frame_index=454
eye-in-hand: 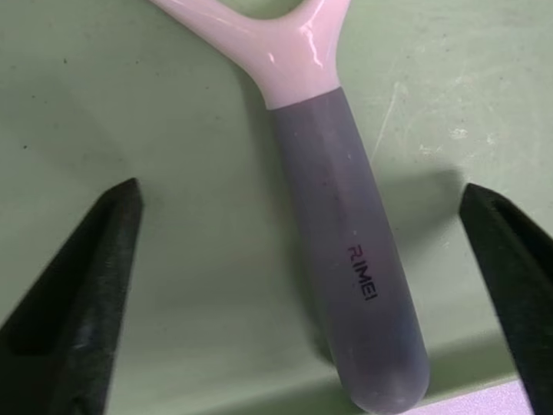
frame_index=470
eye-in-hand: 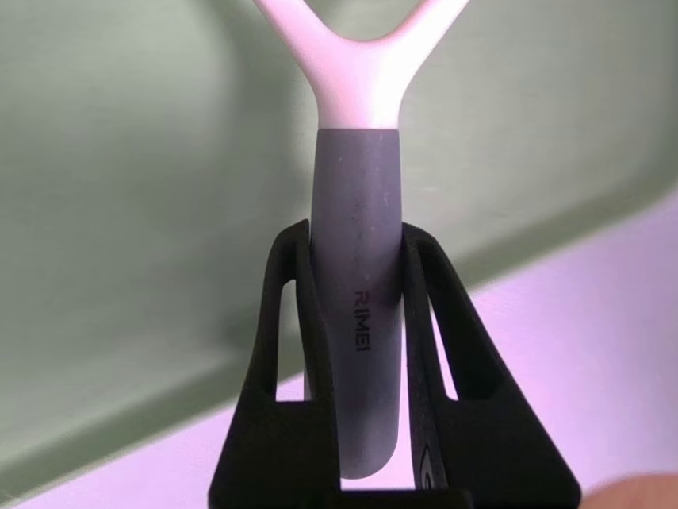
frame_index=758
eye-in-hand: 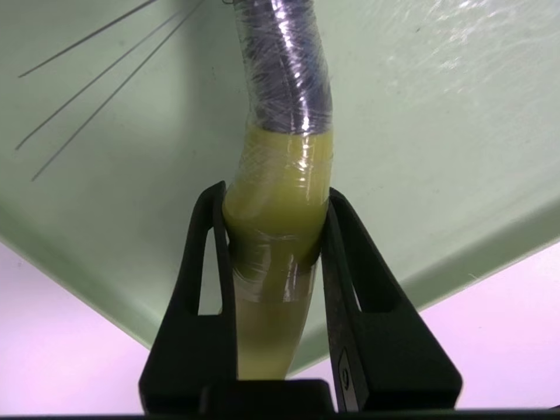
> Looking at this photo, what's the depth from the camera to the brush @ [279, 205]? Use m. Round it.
I'd say 0.10 m.
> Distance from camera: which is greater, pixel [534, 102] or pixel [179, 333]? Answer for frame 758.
Pixel [534, 102] is further away.
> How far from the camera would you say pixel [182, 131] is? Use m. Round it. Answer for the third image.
0.13 m from the camera.
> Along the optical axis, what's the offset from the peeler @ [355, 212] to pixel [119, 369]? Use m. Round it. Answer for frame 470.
0.04 m farther.
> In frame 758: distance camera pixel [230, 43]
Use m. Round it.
0.12 m, roughly.
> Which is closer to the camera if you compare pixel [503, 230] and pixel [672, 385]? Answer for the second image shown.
Pixel [503, 230] is closest.
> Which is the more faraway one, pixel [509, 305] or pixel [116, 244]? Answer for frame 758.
Pixel [509, 305] is further.
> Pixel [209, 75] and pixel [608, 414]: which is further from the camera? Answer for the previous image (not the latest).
Pixel [608, 414] sits farther back.
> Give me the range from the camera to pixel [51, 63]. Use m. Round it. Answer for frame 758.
Depth: 0.11 m.
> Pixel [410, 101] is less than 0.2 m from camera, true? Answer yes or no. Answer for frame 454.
Yes
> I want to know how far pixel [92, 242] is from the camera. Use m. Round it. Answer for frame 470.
The camera is 0.14 m from pixel [92, 242].
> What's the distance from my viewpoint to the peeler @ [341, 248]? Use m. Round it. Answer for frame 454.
Somewhere near 0.11 m.
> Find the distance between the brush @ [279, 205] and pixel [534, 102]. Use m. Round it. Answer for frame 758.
Somewhere around 0.10 m.
